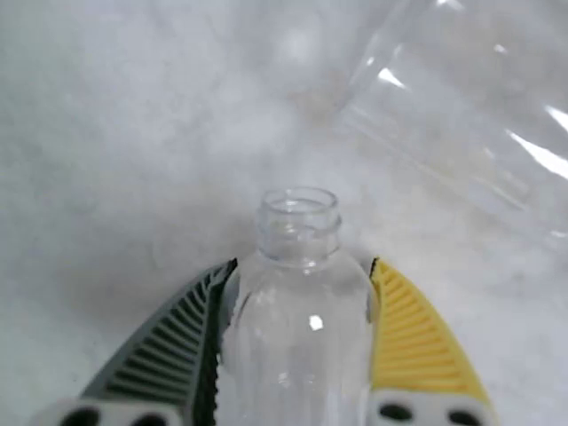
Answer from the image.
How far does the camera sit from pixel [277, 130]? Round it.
12 centimetres
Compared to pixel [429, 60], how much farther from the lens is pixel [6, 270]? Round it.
2 centimetres
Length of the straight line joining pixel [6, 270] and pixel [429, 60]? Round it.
15 centimetres
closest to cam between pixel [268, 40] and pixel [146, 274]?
pixel [268, 40]
